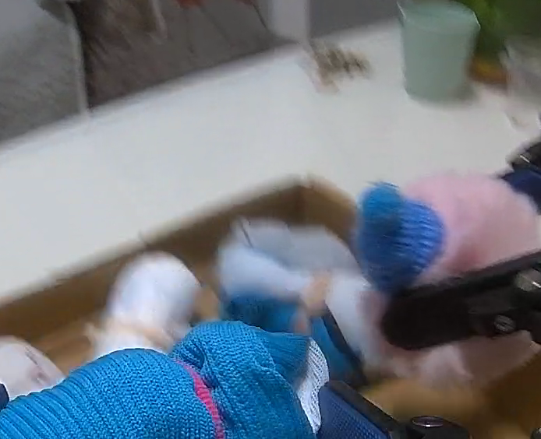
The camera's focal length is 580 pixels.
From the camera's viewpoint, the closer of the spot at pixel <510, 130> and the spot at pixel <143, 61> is the spot at pixel <510, 130>.
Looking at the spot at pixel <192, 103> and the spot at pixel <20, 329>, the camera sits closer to the spot at pixel <20, 329>.
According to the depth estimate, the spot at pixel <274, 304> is 252 millimeters from the camera.
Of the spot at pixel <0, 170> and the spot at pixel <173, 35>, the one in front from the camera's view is the spot at pixel <0, 170>.
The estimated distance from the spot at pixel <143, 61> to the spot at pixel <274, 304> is 1143 millimeters.
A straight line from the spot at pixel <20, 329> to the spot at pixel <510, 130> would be 427 millimeters long.
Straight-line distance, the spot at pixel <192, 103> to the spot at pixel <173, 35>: 1089 millimeters.
